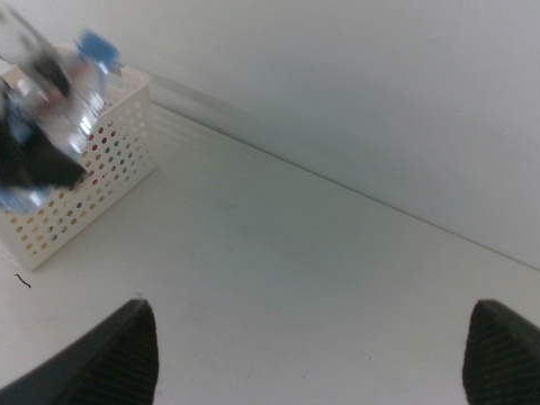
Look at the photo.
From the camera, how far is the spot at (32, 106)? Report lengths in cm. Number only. 36
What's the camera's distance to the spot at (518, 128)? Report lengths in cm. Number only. 52
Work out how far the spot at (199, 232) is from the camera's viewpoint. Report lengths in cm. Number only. 67
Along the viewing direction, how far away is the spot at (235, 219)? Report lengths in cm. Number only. 68
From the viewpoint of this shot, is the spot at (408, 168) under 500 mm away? nope
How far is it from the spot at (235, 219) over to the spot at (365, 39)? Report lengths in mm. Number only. 280
